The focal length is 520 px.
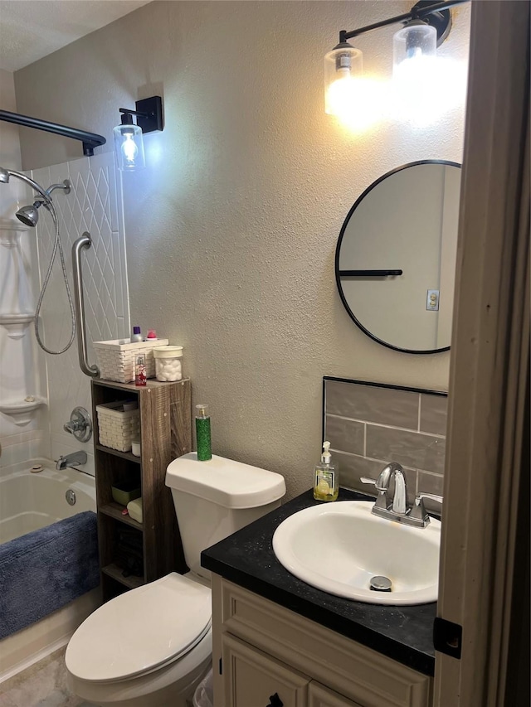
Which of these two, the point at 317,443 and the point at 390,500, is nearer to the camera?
the point at 390,500

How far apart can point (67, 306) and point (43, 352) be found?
1.19ft

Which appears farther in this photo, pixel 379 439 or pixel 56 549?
pixel 56 549

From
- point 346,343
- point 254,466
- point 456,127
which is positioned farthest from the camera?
point 254,466

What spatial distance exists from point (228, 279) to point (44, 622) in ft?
4.98

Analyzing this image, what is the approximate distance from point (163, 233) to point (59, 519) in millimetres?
1532

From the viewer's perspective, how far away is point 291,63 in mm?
1604

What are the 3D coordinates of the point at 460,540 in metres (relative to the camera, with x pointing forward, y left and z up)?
(0.69, -0.26, -0.25)

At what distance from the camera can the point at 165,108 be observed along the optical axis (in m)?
1.97

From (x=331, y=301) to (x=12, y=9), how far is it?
5.68ft

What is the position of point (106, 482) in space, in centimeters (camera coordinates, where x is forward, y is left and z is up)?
(210, 65, -53)

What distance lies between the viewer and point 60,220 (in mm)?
2520

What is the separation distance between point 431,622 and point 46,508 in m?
2.18

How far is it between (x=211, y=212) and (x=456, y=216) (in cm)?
90

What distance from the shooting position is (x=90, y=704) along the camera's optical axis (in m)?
1.85

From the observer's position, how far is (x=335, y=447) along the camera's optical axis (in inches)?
64.3

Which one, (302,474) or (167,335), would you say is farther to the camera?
(167,335)

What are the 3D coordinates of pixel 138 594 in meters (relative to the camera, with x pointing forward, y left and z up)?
(1.69, 0.41, -0.79)

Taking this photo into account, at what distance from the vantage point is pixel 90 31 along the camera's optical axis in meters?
2.20

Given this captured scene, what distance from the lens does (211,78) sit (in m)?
1.82

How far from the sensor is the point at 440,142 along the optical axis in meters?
1.34

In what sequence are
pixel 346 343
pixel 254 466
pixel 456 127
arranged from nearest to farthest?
pixel 456 127 < pixel 346 343 < pixel 254 466

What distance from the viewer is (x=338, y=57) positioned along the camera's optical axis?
4.48ft
